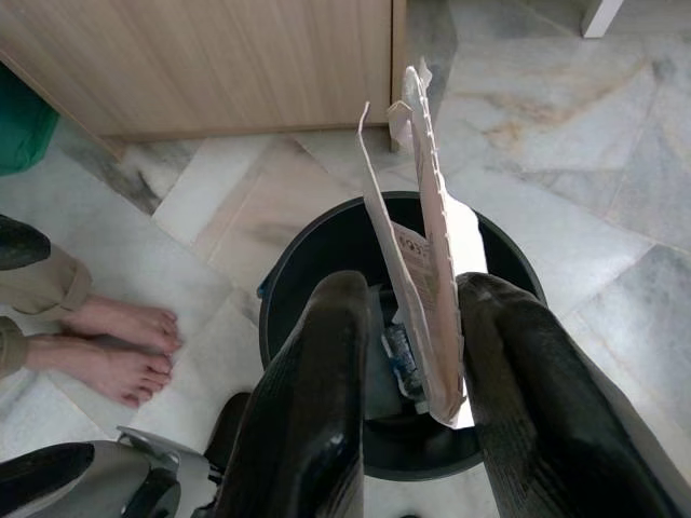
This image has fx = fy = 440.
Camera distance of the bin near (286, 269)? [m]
~0.473 m
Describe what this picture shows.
A gripper with black fingers holds a flattened piece of pale cardboard over a round black bin on a marble-look floor, with a person's bare feet off to the left.
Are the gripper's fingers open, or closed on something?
Closed on a piece of cardboard.
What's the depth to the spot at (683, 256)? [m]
~0.715 m
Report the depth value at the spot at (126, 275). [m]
~0.792 m
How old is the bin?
The photo can't tell me that.
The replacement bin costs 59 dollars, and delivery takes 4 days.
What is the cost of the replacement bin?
The replacement bin costs 59 dollars.
